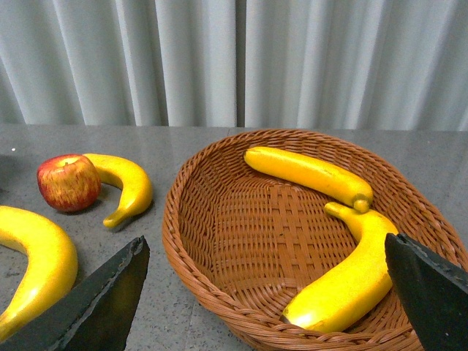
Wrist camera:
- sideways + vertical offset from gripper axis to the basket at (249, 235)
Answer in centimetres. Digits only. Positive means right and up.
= (0.9, -14.8)
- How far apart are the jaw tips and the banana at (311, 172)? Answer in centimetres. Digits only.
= 29.6
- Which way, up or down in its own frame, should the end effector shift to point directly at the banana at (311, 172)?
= down
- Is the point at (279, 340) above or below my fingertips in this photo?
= below
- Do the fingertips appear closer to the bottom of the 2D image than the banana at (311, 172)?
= yes
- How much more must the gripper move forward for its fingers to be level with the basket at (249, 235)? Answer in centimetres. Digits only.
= 17.4
